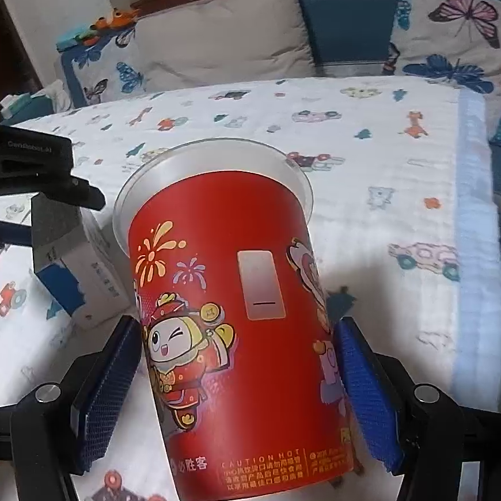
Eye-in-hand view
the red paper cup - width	5.9 cm
